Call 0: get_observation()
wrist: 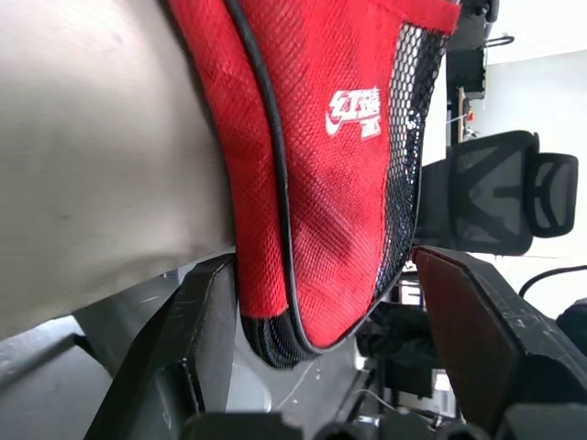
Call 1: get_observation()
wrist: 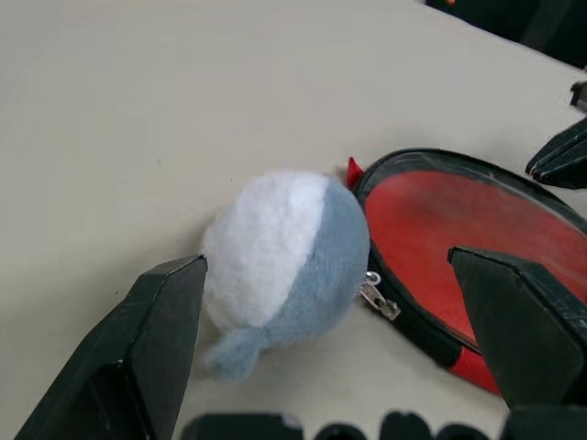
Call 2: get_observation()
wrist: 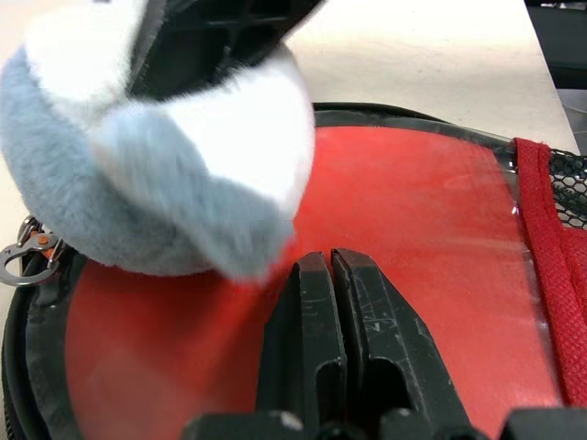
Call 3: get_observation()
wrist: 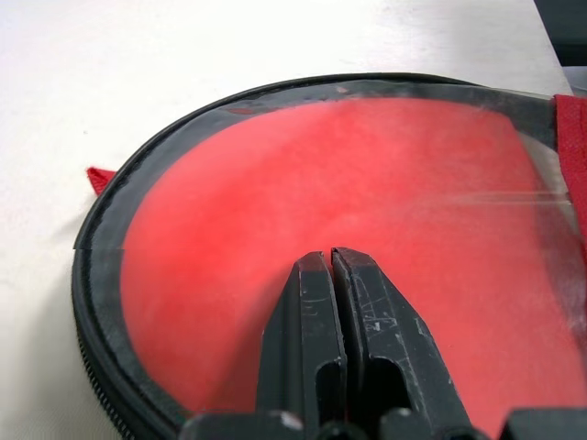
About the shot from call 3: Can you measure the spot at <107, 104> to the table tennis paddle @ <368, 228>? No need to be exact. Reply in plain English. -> The Euclidean distance from the spot at <107, 104> to the table tennis paddle @ <368, 228> measures 0.15 m.
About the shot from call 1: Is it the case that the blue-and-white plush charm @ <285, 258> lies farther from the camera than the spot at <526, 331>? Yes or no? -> yes
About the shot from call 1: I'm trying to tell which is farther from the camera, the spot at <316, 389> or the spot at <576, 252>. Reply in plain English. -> Checking the spot at <316, 389> against the spot at <576, 252>, the farther from the camera turns out to be the spot at <576, 252>.
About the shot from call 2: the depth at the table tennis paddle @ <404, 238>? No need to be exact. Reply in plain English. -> The table tennis paddle @ <404, 238> is at a depth of 0.11 m.
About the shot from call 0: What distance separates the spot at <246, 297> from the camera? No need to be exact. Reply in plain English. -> The image puts the spot at <246, 297> at a depth of 0.10 m.
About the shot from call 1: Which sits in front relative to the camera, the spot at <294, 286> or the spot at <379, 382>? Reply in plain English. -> Of the spot at <294, 286> and the spot at <379, 382>, the camera is closer to the spot at <294, 286>.
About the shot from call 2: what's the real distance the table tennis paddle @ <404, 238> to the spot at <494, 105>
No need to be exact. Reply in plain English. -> As the crow flies, the table tennis paddle @ <404, 238> to the spot at <494, 105> is 0.14 m.
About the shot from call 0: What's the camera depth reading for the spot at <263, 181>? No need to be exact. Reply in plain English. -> Relative to the camera, the spot at <263, 181> sits at a depth of 0.09 m.
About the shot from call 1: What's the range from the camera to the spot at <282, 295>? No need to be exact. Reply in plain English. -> Measured from the camera, the spot at <282, 295> is 0.12 m away.
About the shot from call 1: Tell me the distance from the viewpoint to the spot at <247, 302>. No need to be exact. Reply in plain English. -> Along the camera's viewing axis, the spot at <247, 302> is 0.12 m out.
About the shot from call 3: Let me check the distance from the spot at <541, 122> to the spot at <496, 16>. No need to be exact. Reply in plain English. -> The actual distance between the spot at <541, 122> and the spot at <496, 16> is close to 0.15 m.
